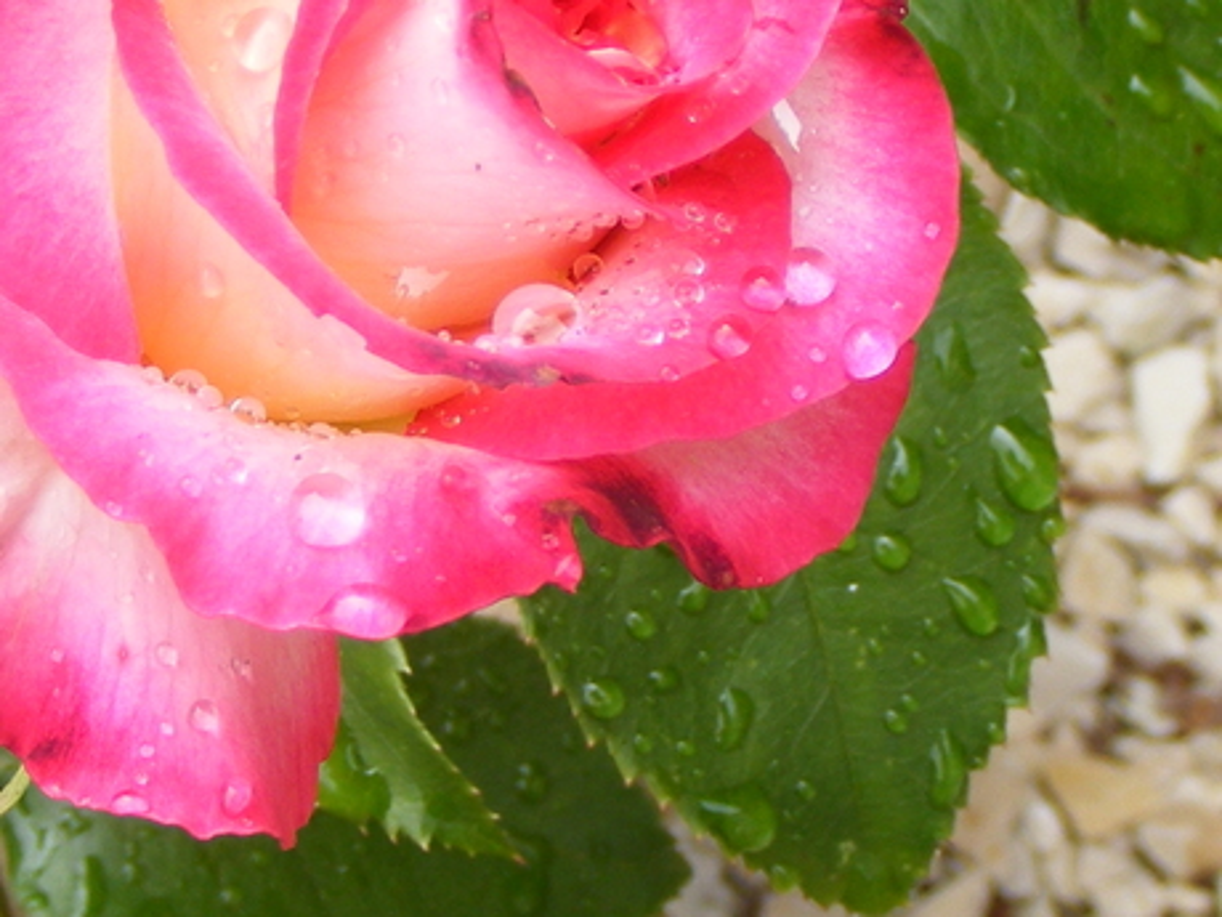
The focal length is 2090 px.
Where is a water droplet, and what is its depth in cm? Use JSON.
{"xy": [1024, 466], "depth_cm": 18.5}
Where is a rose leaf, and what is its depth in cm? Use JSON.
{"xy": [851, 631], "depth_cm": 18.6}
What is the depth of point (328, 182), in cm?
12.8
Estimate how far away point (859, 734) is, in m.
0.19
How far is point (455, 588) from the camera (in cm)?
12.3
